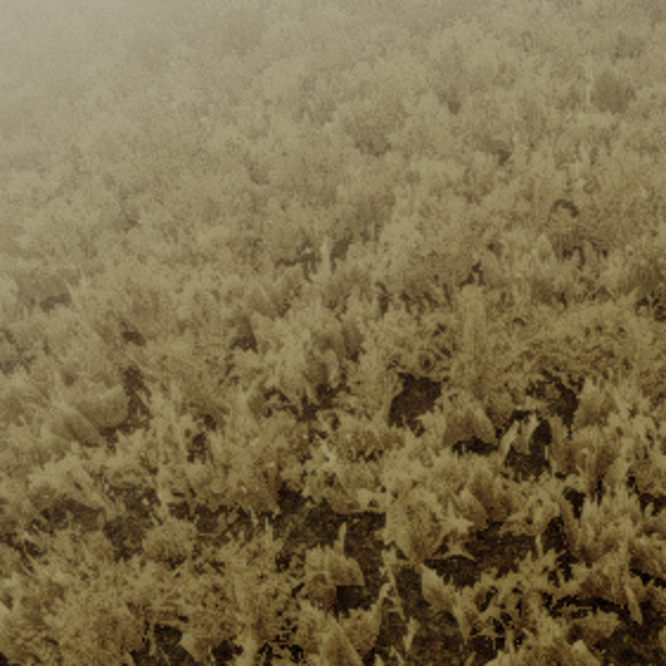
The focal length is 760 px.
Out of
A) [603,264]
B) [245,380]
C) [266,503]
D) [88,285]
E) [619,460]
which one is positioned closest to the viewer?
[619,460]

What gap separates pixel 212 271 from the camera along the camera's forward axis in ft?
16.8

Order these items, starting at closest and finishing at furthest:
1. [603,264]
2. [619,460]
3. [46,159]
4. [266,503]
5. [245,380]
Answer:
1. [619,460]
2. [266,503]
3. [245,380]
4. [603,264]
5. [46,159]

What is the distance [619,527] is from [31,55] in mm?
10745

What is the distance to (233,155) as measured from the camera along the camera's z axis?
7.10 meters

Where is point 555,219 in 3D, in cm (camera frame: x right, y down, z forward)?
(140, -74, 496)

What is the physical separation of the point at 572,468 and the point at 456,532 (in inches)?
27.2

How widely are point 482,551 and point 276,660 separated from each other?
1.11 meters

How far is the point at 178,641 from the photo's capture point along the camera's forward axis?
355 cm

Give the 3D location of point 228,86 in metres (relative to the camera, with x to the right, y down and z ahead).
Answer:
(-1.15, -2.68, 8.06)

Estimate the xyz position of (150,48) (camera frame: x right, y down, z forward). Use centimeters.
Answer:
(-240, -371, 960)

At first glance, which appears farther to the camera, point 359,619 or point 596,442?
point 596,442

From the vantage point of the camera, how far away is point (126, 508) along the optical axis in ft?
13.9

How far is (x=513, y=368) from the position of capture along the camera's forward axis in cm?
393

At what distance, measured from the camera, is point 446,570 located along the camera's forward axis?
3590 mm

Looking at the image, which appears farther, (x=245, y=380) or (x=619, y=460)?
(x=245, y=380)

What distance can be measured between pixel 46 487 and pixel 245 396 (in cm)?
126

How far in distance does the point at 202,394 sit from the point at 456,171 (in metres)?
2.54

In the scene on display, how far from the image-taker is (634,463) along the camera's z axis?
141 inches

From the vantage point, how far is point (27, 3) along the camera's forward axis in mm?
14019

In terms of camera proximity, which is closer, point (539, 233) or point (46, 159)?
point (539, 233)

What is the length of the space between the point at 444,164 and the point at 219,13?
17.3ft

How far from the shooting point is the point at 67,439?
4.47 meters
